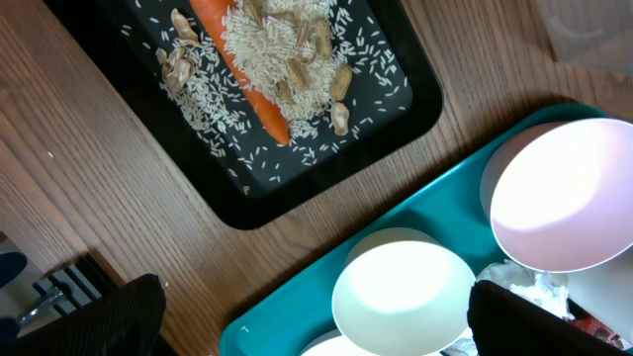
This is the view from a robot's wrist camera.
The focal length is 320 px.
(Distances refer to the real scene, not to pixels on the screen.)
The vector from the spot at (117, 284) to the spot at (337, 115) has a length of 0.280 m.
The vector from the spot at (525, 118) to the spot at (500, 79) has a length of 0.036 m.
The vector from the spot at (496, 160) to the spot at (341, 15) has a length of 0.162 m.
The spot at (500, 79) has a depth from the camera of 0.248 m.
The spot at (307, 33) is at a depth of 0.223 m.
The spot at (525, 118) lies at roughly 0.248 m from the camera.
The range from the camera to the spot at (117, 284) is 0.324 m.
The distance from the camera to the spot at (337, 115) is 0.252 m.
